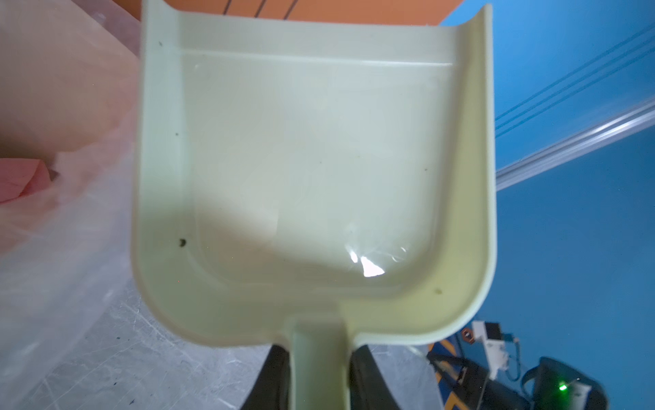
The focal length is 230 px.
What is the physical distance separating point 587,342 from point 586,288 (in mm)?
123

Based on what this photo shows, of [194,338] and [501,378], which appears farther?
[501,378]

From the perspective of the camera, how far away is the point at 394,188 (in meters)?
0.10

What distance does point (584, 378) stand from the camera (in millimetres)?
330

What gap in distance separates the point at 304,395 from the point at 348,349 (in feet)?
0.06

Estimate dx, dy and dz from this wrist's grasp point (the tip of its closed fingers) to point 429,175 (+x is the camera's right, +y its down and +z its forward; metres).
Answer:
(0.049, -0.061, 0.007)

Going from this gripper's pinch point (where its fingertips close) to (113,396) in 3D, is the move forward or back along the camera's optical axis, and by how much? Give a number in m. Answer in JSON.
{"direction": "forward", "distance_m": 0.179}

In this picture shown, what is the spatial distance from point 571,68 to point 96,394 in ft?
3.13

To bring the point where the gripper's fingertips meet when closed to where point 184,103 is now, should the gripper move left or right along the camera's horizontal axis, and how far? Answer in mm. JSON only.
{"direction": "left", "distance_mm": 56}

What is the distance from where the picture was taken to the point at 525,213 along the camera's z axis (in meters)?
0.71

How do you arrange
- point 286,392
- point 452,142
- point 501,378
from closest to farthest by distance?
point 286,392 < point 452,142 < point 501,378

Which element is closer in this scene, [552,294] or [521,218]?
[552,294]

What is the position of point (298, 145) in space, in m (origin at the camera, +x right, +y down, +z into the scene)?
(-0.010, -0.023, 0.104)

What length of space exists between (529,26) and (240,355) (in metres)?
0.75

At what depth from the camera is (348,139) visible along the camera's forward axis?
10.5cm

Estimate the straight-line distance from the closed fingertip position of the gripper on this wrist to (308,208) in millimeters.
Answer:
49

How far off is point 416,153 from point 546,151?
2.775 feet

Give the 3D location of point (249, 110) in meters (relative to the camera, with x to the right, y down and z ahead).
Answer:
(-0.031, -0.037, 0.101)

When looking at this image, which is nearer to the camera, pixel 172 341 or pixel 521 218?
pixel 172 341

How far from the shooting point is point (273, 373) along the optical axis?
0.221ft

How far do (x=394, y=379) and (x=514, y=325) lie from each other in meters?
0.40

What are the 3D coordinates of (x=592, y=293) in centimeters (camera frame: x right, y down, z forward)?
(68.8, 21.8, 57.8)

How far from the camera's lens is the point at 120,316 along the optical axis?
0.998ft

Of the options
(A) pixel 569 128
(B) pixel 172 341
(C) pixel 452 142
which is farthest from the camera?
(A) pixel 569 128

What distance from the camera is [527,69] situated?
1.606 ft

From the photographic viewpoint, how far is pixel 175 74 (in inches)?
3.66

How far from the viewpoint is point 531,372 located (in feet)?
1.25
